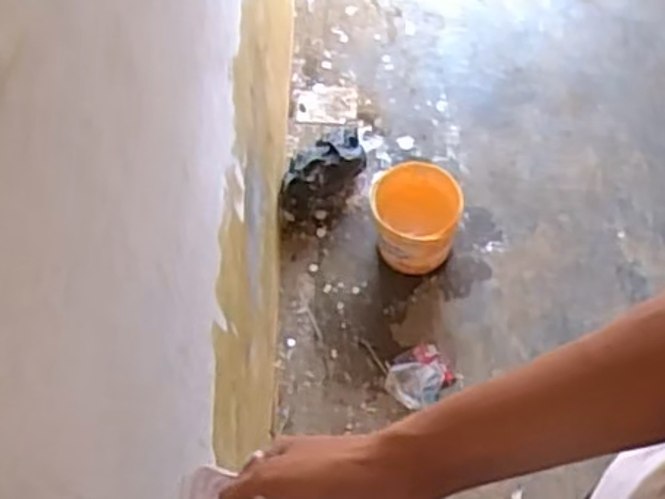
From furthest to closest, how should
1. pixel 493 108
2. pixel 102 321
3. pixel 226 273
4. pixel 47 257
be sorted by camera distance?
pixel 493 108 > pixel 226 273 > pixel 102 321 > pixel 47 257

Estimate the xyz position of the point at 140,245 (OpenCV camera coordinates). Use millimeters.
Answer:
(-149, -3, 704)

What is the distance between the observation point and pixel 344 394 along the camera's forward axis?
1.466m

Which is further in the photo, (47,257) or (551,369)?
(47,257)

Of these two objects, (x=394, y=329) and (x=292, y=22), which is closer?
(x=394, y=329)

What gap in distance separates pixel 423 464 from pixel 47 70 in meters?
0.314

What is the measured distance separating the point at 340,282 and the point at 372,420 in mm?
260

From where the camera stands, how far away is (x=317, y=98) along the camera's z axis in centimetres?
172.5

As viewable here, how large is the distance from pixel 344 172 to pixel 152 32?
0.822m

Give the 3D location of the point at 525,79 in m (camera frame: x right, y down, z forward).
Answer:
(0.396, -0.348, 1.755)

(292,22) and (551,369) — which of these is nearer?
(551,369)

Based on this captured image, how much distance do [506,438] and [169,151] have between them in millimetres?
462

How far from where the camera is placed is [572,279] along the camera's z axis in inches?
61.12

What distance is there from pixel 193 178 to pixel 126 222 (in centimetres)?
25.4

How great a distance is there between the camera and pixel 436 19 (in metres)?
1.778

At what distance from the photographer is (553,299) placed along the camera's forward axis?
1.539 meters

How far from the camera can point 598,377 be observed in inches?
18.12

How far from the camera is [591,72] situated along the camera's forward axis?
1.750 m

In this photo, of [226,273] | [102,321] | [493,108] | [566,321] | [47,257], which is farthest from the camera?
[493,108]

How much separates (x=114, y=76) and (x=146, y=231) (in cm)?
12.8

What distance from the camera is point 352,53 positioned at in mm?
1758

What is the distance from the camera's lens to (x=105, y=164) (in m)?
0.628

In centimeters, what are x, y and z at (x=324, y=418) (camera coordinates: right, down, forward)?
(-1.1, 27.3, 144.3)
